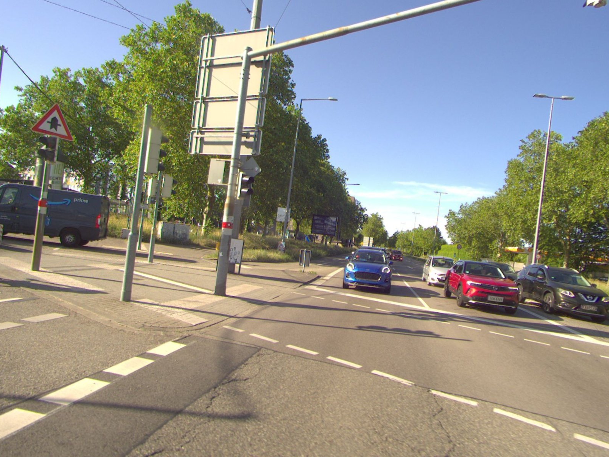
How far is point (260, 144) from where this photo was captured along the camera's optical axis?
30.4 feet

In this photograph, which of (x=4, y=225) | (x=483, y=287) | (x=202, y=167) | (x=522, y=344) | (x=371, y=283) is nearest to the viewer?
(x=522, y=344)

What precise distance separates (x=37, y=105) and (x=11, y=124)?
179 inches

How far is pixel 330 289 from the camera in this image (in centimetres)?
1359

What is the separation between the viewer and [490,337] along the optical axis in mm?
7887

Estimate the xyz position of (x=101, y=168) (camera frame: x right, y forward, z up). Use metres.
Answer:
(-24.00, 45.41, 6.82)

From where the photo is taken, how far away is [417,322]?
8730 millimetres

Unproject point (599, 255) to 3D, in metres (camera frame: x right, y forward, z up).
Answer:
(36.97, 45.83, -3.23)

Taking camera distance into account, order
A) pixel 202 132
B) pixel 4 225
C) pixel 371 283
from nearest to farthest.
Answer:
pixel 202 132, pixel 371 283, pixel 4 225

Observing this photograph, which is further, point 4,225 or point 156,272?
point 4,225

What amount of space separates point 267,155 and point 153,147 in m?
22.4

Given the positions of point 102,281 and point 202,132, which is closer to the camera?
point 102,281

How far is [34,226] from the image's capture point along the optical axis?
15.1m

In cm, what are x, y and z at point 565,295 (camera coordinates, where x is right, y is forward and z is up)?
(888, 1248, -220)

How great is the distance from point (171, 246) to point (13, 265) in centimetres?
1563

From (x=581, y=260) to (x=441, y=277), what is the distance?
4176 centimetres

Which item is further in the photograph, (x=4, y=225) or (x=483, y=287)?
(x=4, y=225)

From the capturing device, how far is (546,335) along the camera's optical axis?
29.1 ft

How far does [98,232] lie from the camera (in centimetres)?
1580

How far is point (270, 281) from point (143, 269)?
13.9 feet

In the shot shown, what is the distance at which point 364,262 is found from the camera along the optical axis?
1426 centimetres

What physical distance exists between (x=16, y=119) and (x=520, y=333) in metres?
49.4

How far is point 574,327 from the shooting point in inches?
421
